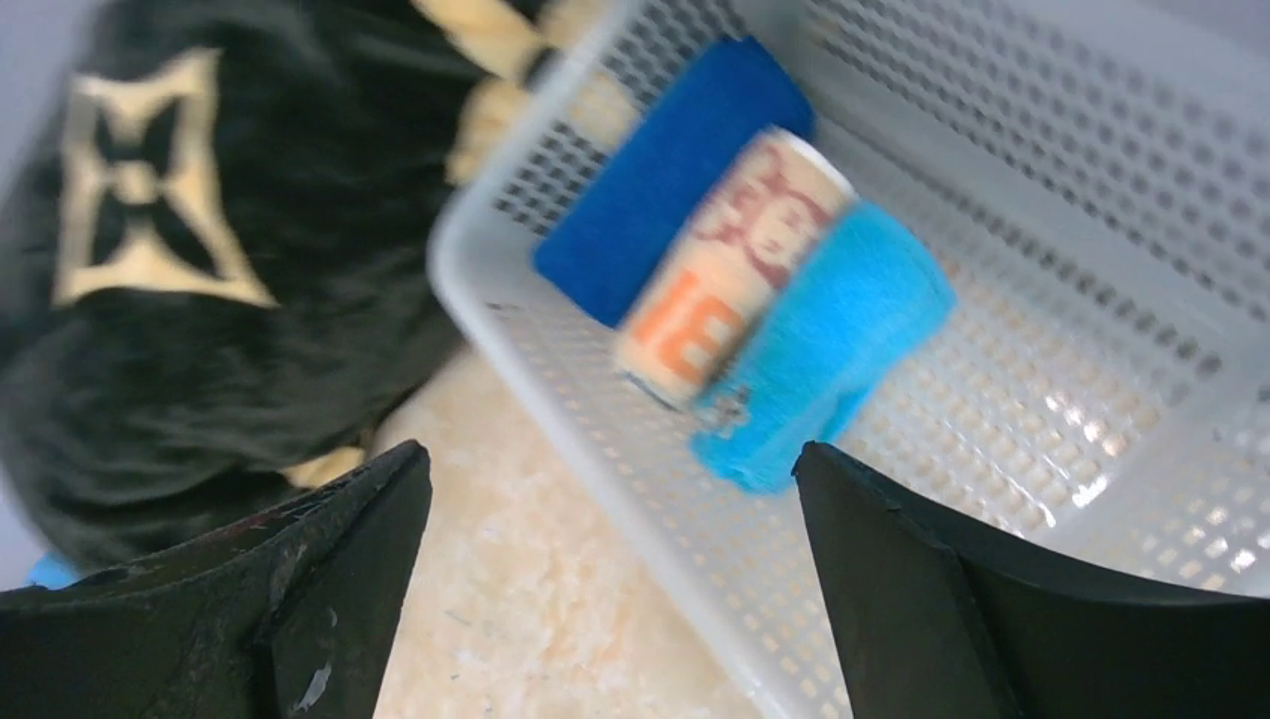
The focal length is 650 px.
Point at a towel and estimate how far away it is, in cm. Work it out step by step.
Location: (866, 300)
Edges: (709, 467), (919, 243)
Size in the image = √((919 − 709)² + (467 − 243)²) = 307 px
Physical size ≈ 13.4 cm
Depth = focal length × physical size / size in the image = 650 × 13.4 / 307 = 28.4 cm
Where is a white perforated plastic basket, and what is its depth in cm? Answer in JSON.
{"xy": [1043, 123], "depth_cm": 26.9}
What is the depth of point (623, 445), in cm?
30.2
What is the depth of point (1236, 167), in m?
0.216
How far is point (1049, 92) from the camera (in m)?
0.255
